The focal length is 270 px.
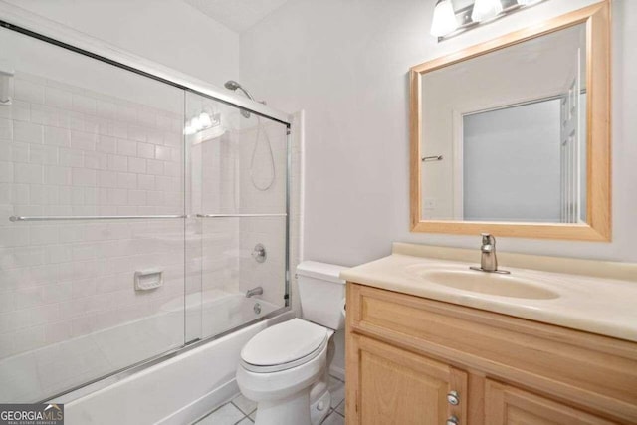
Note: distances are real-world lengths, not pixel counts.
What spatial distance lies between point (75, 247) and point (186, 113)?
3.34 feet

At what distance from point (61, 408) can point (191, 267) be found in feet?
2.95

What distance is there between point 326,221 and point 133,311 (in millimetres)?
1406

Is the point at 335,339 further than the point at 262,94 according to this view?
No

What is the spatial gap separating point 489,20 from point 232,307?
214 cm

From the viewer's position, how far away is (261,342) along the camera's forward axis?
1261 millimetres

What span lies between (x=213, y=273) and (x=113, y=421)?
3.03 feet

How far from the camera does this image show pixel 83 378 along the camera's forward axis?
3.86 ft

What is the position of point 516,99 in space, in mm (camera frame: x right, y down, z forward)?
(845, -485, 1141)

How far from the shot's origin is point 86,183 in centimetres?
160

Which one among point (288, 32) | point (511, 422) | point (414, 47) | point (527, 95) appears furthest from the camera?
point (288, 32)

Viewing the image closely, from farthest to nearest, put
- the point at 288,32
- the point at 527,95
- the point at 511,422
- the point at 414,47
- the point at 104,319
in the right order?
1. the point at 288,32
2. the point at 104,319
3. the point at 414,47
4. the point at 527,95
5. the point at 511,422

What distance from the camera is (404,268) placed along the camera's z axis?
1.09 m

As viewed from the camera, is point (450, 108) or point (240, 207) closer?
point (450, 108)

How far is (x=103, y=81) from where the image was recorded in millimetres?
1608

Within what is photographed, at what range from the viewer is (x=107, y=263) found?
168 centimetres

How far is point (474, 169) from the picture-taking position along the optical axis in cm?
125

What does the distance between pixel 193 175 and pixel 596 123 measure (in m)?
2.03

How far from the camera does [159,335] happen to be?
1594 mm

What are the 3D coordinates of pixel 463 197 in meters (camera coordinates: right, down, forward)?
(0.68, -0.07, 1.26)

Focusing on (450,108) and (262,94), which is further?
(262,94)

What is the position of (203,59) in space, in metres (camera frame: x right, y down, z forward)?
(-0.93, -1.24, 2.15)

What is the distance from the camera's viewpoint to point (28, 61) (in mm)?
1342
